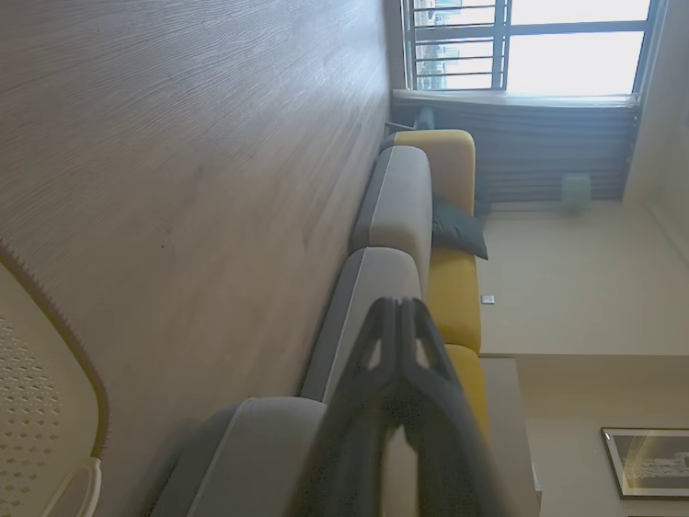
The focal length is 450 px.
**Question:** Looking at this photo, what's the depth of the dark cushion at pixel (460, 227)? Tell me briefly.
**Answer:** The depth is 2.88 m.

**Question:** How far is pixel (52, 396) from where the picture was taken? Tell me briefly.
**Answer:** About 0.48 m.

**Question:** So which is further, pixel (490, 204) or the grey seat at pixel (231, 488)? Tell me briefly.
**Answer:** Pixel (490, 204), I'd say.

